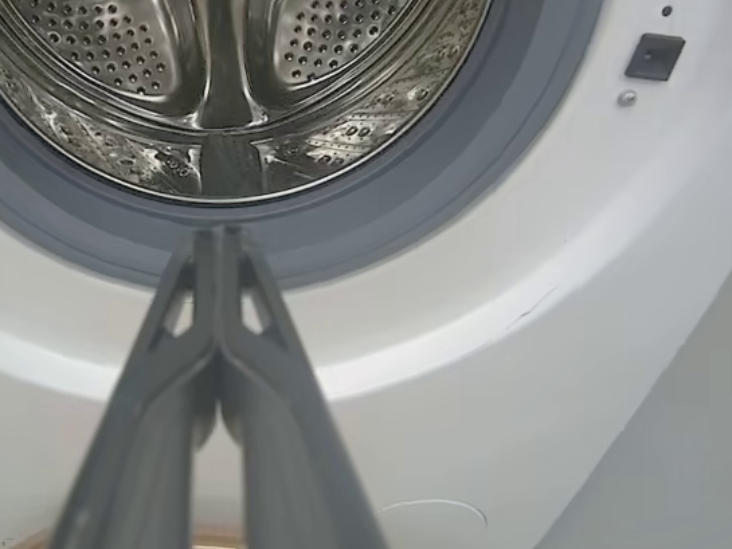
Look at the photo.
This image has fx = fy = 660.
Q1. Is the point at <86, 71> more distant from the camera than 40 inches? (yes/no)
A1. No.

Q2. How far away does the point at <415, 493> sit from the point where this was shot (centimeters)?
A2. 52 centimeters.

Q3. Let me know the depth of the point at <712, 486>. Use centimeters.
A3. 81 centimeters.

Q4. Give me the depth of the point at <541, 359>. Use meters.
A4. 0.45 meters.

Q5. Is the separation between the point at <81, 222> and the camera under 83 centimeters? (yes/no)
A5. Yes.

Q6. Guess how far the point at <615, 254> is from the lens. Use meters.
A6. 0.40 meters.

